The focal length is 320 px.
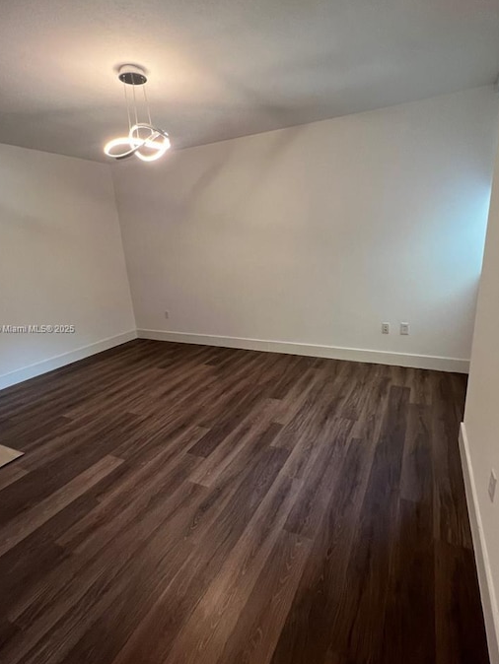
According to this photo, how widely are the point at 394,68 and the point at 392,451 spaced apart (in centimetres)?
263

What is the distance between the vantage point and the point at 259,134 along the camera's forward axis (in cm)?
346

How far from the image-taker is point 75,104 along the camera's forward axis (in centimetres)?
254

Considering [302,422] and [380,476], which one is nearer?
[380,476]

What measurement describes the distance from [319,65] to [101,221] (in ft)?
11.3

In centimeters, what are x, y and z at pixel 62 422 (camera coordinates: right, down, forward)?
(-160, 77, 284)

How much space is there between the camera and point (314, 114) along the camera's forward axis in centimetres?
298

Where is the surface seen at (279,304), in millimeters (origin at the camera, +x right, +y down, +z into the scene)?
(381, -336, 3929)

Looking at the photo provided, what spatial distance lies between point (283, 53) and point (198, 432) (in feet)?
8.58

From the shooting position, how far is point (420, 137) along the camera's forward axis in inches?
111

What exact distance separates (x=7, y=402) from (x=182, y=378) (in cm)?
171

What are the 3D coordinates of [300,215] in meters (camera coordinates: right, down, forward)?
(0.57, -1.29, 3.50)

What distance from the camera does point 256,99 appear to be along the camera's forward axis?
2.60 meters

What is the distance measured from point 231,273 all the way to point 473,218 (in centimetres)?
261

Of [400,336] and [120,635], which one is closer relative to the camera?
[120,635]

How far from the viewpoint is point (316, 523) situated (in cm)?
166

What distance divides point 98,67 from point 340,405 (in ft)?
9.68

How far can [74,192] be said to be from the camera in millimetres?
4111

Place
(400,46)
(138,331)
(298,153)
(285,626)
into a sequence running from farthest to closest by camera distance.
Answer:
(138,331) > (298,153) > (400,46) > (285,626)

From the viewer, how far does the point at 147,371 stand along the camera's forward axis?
379 centimetres

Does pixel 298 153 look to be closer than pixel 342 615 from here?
No

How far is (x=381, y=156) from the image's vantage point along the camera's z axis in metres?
3.01

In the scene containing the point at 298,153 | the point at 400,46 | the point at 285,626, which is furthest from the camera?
the point at 298,153
